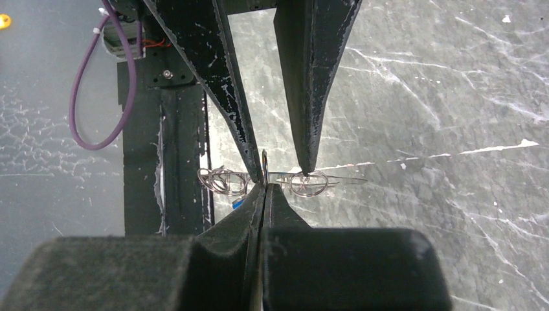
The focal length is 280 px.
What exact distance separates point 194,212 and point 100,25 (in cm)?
31.4

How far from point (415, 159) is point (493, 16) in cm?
23.8

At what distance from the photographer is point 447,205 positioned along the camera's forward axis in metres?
0.356

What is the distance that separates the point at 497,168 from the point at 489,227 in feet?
0.248

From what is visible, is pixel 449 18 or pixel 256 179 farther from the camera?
pixel 449 18

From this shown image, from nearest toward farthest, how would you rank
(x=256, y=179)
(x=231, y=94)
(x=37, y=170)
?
(x=231, y=94), (x=256, y=179), (x=37, y=170)

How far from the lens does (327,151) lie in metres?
0.376

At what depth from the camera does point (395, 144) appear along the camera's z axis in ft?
1.220

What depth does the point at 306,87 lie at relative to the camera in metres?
0.101

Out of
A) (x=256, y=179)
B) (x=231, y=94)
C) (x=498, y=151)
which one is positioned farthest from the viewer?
(x=498, y=151)

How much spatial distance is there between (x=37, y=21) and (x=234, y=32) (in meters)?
0.310

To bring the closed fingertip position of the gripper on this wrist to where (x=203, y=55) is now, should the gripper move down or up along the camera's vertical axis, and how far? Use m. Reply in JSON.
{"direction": "up", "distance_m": 0.048}

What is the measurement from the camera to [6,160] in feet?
1.302

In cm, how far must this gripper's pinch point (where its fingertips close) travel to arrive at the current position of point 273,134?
23.9

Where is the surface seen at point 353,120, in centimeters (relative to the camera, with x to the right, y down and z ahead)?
(10.0, -4.5, 38.0)

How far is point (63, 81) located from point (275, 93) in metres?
0.316

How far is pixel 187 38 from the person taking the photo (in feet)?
0.261

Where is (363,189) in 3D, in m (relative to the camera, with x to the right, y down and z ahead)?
(0.109, 0.046, 0.365)

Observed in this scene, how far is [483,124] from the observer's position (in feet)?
1.212

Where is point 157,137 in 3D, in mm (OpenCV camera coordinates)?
(-169, -24, 388)

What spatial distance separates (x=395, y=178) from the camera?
36.5 cm

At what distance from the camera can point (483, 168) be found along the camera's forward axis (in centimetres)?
36.1

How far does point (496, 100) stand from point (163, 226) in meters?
0.474

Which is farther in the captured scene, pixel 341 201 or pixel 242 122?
pixel 341 201

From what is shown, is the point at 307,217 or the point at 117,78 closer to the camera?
the point at 307,217

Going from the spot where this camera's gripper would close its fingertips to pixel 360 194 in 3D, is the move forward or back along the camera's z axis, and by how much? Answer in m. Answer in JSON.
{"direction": "forward", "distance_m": 0.215}

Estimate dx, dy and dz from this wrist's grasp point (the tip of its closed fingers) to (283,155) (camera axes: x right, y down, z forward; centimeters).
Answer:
(1.1, -1.7, 23.0)
